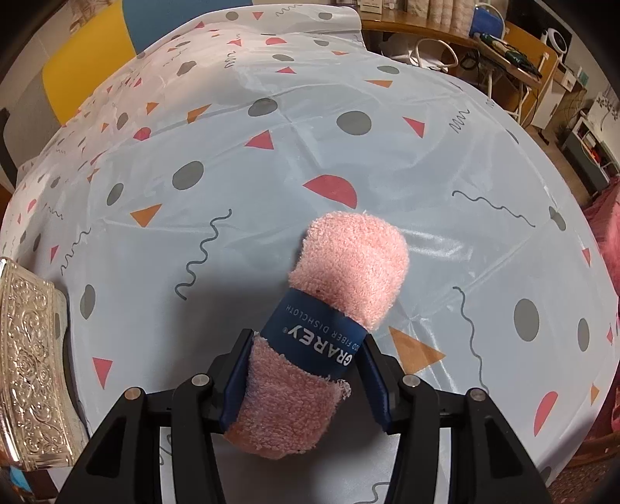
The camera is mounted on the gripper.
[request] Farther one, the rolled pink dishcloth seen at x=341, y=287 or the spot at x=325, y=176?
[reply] I'd go with the spot at x=325, y=176.
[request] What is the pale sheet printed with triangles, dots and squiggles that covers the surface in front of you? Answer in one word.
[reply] Tablecloth
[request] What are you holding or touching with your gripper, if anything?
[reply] A rolled pink dishcloth with a blue band
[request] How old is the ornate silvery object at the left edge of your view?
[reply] Can't tell from the photo.
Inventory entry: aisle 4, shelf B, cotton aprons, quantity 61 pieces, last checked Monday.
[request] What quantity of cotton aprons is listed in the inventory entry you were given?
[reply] 61 pieces
